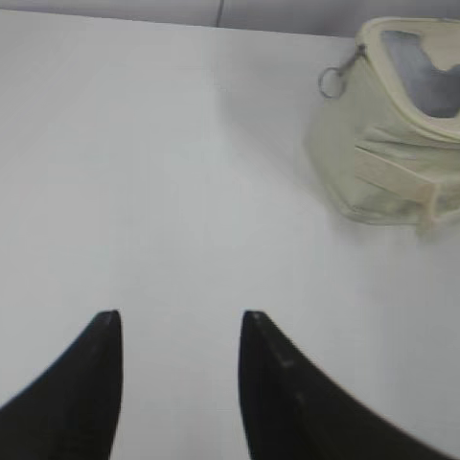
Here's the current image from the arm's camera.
Q1. Does reaching the bag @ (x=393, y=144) mean moving the hand left or right?
A1. right

Q2. Estimate how much forward motion is left before the fingertips draw even with the bag.
A2. 26.6 cm

